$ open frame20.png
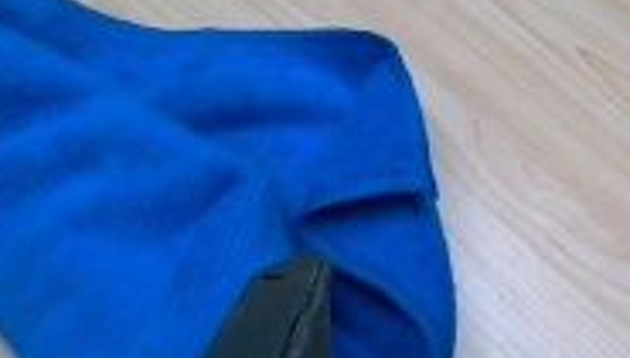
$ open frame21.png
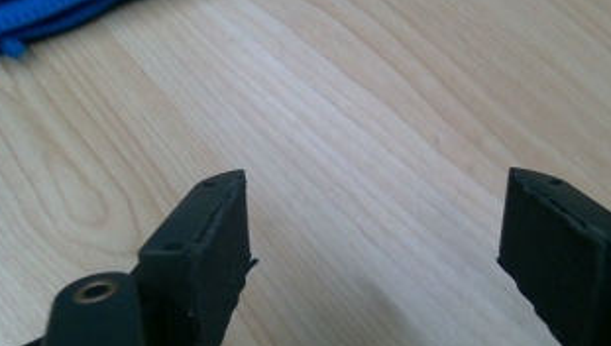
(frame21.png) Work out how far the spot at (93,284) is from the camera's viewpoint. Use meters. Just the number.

0.067

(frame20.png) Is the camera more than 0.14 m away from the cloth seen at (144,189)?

Yes

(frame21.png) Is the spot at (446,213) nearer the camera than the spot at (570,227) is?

No

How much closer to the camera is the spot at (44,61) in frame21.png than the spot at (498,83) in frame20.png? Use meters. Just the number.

0.123

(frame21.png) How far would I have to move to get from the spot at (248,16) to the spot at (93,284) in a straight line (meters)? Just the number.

0.134

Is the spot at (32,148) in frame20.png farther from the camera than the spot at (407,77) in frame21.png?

Yes

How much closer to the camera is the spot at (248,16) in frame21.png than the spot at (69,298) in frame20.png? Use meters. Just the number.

0.028

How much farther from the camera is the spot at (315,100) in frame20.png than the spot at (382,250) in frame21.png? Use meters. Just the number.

0.120

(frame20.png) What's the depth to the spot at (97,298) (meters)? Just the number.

0.200

